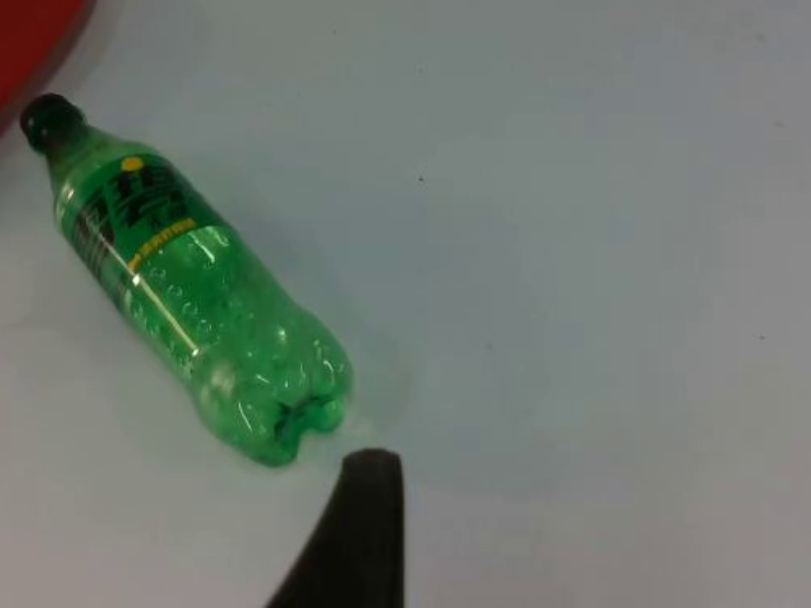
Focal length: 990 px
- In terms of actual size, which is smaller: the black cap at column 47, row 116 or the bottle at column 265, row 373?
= black cap
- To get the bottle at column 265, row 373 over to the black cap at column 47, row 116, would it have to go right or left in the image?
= left
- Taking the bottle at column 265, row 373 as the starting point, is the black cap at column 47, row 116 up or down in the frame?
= up
